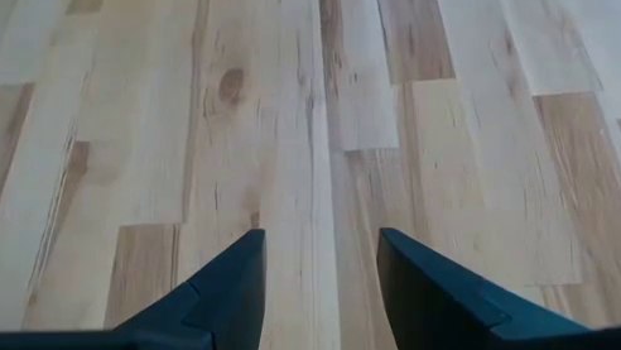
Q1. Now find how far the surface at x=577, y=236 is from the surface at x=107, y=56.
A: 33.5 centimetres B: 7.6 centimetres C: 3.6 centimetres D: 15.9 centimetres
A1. A

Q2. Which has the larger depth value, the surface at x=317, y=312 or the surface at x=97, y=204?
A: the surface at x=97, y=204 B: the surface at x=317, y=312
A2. A

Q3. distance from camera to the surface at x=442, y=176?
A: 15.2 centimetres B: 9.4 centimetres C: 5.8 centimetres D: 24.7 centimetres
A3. D

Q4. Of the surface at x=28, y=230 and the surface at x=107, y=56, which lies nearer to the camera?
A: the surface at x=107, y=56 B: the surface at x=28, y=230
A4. B

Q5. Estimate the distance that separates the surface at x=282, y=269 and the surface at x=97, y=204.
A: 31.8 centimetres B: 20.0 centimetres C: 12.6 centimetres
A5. C

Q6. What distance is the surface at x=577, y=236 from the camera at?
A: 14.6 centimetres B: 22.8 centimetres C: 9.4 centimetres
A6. B

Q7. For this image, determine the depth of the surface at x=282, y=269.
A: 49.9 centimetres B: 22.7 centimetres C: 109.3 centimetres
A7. B

